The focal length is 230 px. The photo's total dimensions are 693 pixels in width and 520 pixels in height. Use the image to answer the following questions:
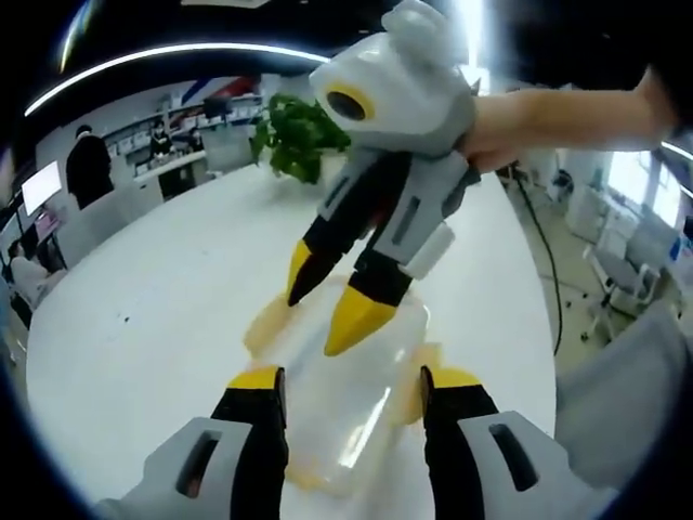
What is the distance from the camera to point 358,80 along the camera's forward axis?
7.7 centimetres

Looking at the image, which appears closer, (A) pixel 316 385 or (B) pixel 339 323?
(B) pixel 339 323

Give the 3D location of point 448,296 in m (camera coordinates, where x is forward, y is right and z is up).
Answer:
(0.292, 0.131, -0.047)

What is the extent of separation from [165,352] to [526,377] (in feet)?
1.426

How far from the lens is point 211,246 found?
40.0cm

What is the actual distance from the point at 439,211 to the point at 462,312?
0.211 metres

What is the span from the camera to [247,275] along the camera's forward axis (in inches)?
12.93

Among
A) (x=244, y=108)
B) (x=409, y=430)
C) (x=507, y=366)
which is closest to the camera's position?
(x=409, y=430)

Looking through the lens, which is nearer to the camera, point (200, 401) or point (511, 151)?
point (511, 151)

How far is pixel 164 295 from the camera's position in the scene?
0.283 meters

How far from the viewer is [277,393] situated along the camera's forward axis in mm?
80

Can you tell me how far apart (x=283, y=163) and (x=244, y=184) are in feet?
0.910

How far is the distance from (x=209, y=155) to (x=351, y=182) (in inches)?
68.47

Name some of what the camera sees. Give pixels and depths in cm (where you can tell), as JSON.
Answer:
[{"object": "large white table", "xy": [162, 314], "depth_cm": 25.1}, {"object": "leafy green plant", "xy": [298, 135], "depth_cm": 46.1}, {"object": "curved ceiling light strip", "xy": [188, 48]}]

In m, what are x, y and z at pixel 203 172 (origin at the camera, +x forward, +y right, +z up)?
(2.407, -1.979, 1.170)

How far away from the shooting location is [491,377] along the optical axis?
0.189 metres

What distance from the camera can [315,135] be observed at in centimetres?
46.1

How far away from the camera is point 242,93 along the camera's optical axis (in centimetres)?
339.9
